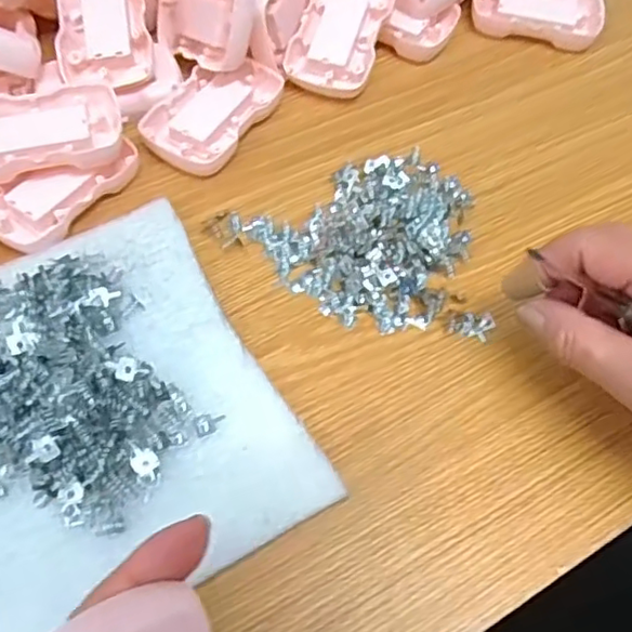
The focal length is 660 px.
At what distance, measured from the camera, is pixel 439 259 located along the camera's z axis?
0.356 metres

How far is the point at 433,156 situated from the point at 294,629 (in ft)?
0.905

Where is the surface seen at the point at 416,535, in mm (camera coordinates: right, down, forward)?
(43, 94, 285)

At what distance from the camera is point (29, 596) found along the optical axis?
0.842 feet

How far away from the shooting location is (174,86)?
40.0cm

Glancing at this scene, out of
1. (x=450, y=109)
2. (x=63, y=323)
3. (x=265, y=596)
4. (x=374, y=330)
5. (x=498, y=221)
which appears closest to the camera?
(x=265, y=596)

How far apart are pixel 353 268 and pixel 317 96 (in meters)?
0.140

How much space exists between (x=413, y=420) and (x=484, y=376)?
1.75 inches

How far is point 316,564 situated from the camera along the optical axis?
27.8cm

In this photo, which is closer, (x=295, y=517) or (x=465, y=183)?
(x=295, y=517)

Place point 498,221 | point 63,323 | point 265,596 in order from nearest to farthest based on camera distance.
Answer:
point 265,596 → point 63,323 → point 498,221

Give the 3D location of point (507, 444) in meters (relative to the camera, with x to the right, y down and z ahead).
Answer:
(0.089, 0.060, 0.309)

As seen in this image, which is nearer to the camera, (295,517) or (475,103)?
(295,517)

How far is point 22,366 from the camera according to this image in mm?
285

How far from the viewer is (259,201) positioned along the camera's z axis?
377mm

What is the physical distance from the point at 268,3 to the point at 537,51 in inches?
7.58

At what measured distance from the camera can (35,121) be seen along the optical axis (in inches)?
14.26

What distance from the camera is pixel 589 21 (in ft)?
1.522

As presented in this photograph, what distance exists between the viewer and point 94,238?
0.346 m

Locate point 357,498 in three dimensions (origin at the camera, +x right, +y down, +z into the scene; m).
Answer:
(0.018, 0.081, 0.292)

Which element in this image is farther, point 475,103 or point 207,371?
point 475,103

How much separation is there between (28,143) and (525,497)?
12.23 inches
